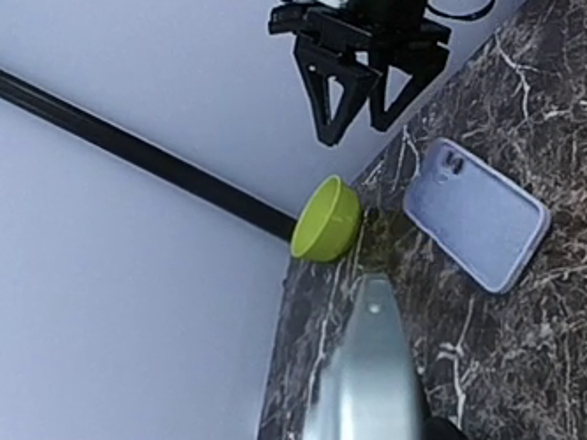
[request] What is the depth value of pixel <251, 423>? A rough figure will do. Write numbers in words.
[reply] seventy-seven centimetres
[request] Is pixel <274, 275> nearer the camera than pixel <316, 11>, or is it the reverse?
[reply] pixel <316, 11>
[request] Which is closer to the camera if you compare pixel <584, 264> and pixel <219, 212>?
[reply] pixel <584, 264>
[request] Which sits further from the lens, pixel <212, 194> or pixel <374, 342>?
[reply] pixel <212, 194>
